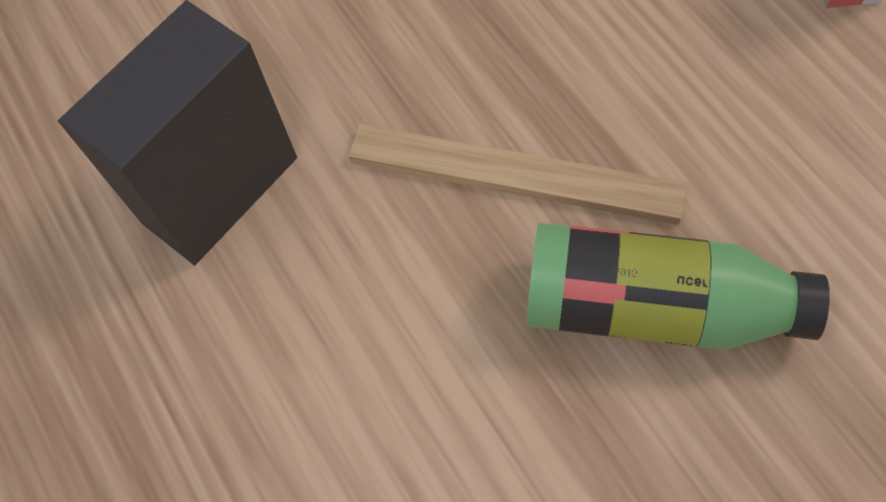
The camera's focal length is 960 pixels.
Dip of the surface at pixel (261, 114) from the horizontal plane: 90 deg
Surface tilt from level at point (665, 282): 16 deg
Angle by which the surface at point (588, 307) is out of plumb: 38 deg
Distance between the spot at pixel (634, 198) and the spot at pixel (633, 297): 3.1 inches
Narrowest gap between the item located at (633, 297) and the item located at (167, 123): 5.4 inches
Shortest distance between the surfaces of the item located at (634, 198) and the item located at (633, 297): 1.0 inches
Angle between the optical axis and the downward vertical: 24 deg
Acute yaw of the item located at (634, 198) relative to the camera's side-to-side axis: 14 deg
